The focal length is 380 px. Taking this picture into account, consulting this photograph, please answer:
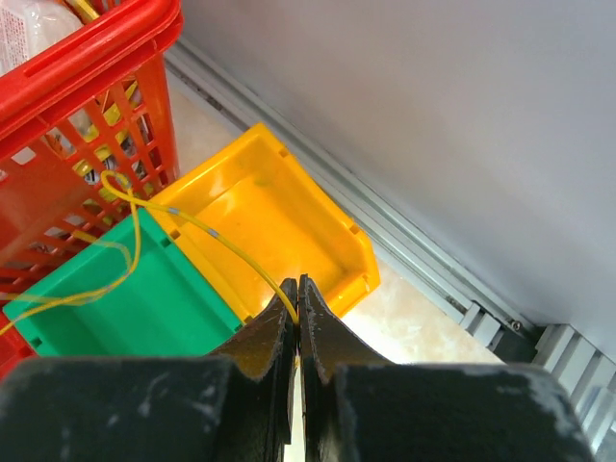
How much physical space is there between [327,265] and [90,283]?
0.708 feet

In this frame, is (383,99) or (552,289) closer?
(383,99)

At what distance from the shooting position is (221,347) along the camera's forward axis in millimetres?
82

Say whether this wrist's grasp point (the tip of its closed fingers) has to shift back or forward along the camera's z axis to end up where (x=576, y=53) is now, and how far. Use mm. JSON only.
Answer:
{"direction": "forward", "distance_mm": 45}

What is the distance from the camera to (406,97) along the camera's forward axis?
29.8 centimetres

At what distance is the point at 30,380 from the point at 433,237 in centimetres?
42.5

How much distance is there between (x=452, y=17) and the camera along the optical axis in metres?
0.22

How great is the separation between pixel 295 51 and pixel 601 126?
0.25m

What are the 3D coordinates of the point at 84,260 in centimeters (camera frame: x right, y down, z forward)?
(-16.8, 2.0, 28.1)

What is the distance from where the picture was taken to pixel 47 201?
22.3 centimetres

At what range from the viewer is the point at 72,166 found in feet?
0.70

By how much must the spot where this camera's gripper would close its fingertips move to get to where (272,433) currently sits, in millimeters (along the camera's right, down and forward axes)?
(-2, 11, -91)

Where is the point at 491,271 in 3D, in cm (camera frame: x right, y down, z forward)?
(20.0, 4.1, 40.9)

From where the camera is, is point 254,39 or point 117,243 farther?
point 254,39

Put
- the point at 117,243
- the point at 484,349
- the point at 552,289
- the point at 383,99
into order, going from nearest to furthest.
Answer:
the point at 117,243, the point at 383,99, the point at 552,289, the point at 484,349

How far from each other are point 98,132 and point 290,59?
21.4cm

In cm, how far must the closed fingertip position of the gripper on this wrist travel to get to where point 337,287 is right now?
21.5

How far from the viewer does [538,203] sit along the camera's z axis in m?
0.29

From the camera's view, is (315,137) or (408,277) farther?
(315,137)

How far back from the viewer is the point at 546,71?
21.2cm

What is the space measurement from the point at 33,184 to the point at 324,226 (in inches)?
8.78

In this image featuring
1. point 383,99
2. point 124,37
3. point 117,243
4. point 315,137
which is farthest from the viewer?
point 315,137

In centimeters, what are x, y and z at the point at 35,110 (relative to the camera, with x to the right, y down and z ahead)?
(-10.5, -4.8, 14.4)

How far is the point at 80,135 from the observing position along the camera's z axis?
196 millimetres

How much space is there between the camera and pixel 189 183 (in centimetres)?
30.4

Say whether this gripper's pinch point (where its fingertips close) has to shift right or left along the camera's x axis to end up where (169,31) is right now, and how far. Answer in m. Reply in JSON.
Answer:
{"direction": "left", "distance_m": 0.058}
